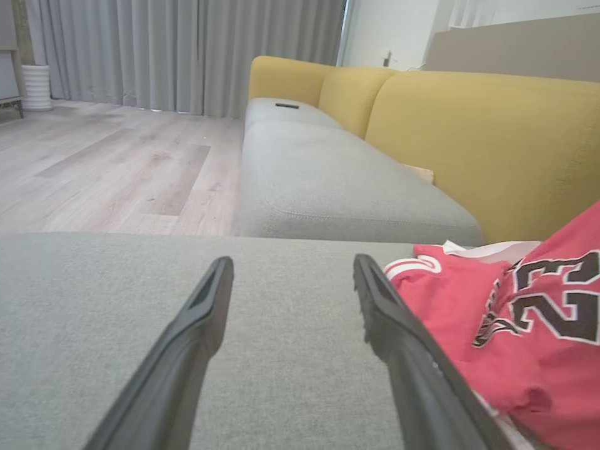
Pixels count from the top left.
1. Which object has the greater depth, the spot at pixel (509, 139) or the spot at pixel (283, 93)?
spot at pixel (283, 93)
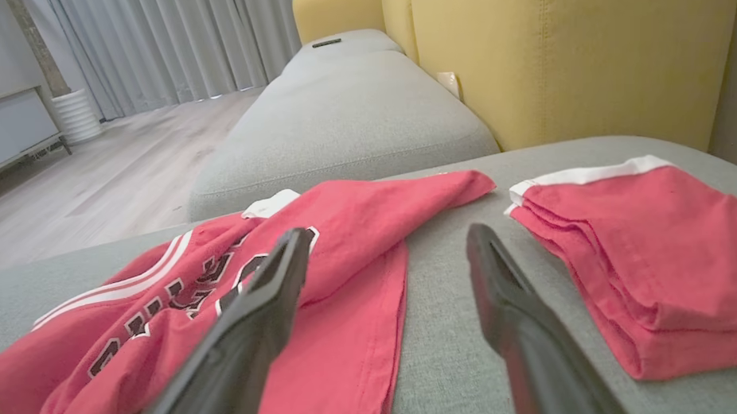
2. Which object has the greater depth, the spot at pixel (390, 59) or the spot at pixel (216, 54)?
spot at pixel (216, 54)
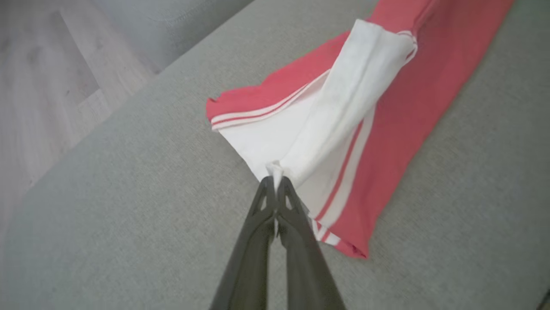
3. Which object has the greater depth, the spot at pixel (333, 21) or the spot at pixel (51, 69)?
spot at pixel (51, 69)
